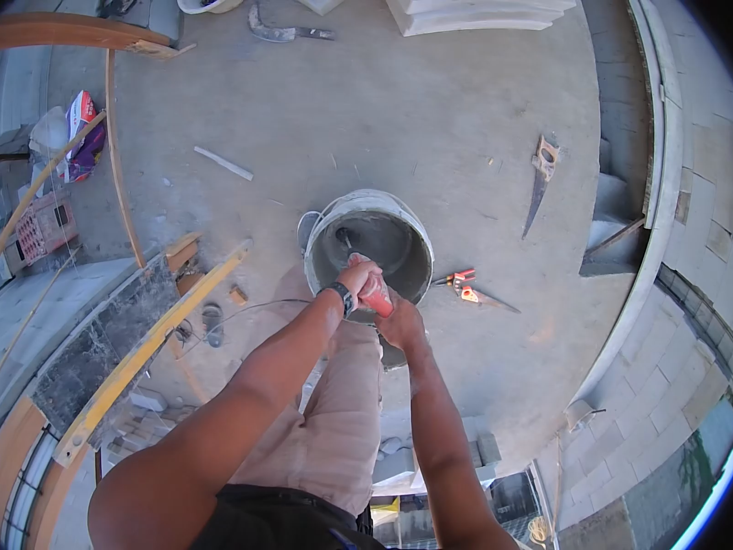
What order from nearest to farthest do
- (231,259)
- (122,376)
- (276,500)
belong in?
(276,500), (122,376), (231,259)

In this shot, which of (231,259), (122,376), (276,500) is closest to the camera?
(276,500)

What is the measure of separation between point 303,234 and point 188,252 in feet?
1.41

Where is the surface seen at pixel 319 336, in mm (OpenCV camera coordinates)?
(-74, 98, 437)

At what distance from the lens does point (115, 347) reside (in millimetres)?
464

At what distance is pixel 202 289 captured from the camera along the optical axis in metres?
0.75

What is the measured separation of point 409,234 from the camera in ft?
2.84

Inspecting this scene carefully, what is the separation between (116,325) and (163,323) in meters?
0.14

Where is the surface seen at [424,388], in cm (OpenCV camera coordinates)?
(10.3, 19.3, 45.1)

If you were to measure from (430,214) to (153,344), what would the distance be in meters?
0.96

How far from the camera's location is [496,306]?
46.60 inches

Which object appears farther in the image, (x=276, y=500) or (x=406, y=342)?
(x=406, y=342)

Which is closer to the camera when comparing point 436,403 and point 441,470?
point 441,470

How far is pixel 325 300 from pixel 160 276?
1.931ft

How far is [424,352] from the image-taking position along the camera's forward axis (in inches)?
19.36

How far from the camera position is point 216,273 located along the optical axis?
805mm

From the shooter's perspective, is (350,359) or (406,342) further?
(350,359)

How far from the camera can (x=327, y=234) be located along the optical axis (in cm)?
83.9

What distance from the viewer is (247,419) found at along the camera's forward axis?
24.5 cm

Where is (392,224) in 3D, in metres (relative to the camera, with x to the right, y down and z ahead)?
(0.080, -0.156, 0.857)

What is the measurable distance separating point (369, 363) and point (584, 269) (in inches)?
46.27

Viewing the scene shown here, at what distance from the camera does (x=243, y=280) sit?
109.1 centimetres

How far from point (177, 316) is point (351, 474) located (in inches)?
23.14
